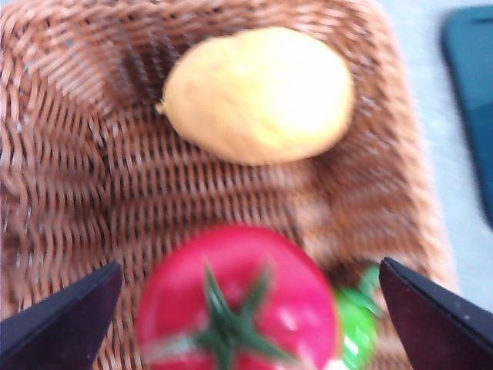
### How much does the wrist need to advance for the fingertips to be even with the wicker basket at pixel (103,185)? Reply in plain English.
To be level with the wicker basket, the gripper must still advance 3.5 inches.

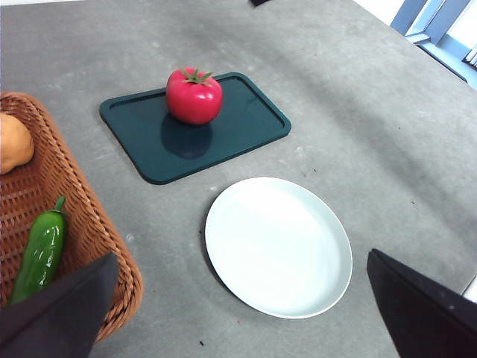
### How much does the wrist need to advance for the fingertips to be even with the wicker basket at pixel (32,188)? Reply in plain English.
To be level with the wicker basket, the gripper must still advance 9.8 inches.

